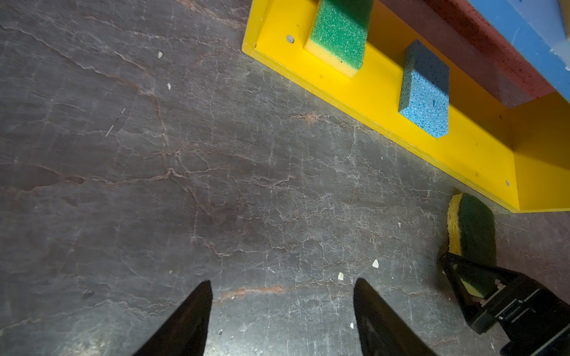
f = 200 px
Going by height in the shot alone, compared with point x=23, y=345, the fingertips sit higher.
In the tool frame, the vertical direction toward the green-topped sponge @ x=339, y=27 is up.
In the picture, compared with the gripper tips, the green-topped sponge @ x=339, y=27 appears higher.
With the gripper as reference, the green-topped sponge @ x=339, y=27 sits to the right.
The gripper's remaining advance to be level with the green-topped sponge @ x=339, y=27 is 21.3cm.
